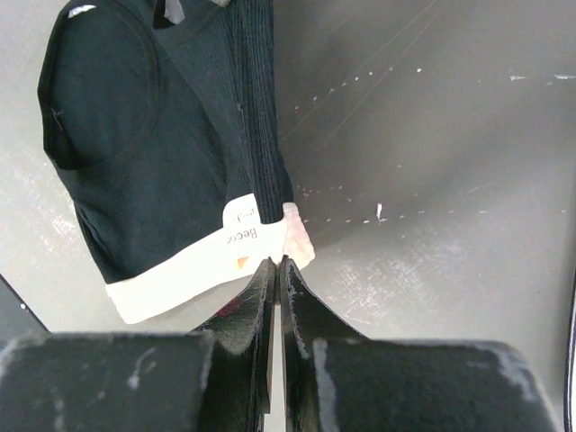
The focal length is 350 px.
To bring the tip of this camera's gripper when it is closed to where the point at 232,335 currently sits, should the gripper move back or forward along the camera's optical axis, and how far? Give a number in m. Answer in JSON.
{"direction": "back", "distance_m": 0.075}

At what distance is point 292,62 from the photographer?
22.4cm

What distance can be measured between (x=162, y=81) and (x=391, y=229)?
0.616ft

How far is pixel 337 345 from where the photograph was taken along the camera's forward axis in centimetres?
3.4

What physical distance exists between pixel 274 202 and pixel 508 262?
167mm

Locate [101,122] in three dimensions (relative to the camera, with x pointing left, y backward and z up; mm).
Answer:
(143, -268, 74)

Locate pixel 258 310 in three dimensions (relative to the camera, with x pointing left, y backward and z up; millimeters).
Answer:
(8, -91, -24)

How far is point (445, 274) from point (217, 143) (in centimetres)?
17.6

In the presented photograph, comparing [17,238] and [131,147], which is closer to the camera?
[131,147]

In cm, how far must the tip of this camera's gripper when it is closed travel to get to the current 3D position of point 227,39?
10.1

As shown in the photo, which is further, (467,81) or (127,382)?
(467,81)

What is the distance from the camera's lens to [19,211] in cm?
31.3

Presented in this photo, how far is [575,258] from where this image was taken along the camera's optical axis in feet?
0.677

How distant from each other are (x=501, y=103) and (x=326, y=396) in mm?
221

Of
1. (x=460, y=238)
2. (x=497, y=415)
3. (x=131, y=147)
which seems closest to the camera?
(x=497, y=415)

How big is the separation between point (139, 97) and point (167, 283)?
140 mm

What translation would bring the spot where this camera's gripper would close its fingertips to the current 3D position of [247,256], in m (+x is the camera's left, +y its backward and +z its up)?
(0.023, -0.083, -0.004)

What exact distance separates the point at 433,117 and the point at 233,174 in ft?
0.430

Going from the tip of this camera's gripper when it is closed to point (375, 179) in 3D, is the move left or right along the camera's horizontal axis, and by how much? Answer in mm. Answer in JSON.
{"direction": "right", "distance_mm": 60}

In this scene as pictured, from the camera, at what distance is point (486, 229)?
0.216m

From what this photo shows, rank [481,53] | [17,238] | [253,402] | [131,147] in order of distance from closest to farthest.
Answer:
1. [253,402]
2. [481,53]
3. [131,147]
4. [17,238]

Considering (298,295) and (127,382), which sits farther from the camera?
(298,295)

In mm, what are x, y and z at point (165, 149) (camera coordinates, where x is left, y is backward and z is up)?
(90, -257, 51)

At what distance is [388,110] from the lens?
0.216 metres

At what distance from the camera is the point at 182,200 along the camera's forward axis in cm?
26.0

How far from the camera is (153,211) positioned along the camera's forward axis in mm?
269

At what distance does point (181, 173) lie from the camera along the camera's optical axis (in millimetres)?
256
